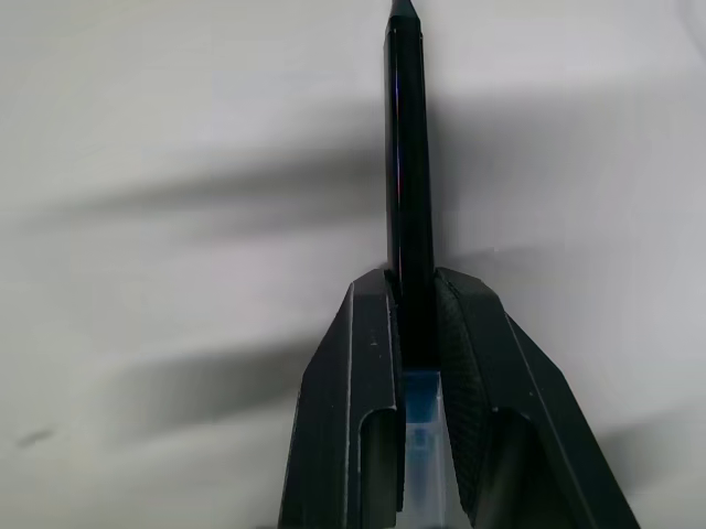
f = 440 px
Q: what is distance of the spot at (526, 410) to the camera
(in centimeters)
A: Depth: 6.0 cm.
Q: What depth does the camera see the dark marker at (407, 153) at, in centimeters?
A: Close to 9.6 cm.
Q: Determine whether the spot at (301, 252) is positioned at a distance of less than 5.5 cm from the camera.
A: nope
